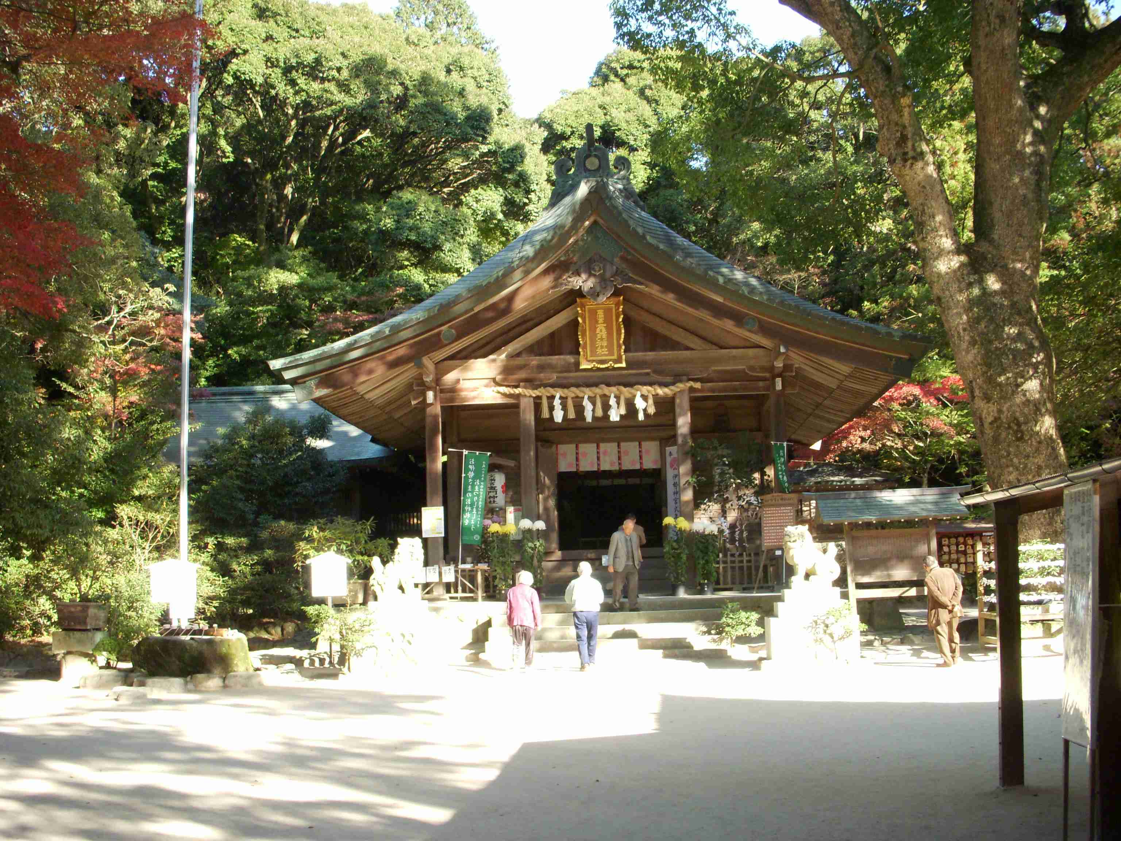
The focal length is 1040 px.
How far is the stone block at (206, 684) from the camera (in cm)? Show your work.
Edges: (188, 682), (224, 682)
Real size ≈ 39.8 cm
Size in pixels = 224 − 188 = 36 px
Distance = focal length × real size ÷ size in pixels = 1040 × 39.8 ÷ 36 = 1149.8 cm
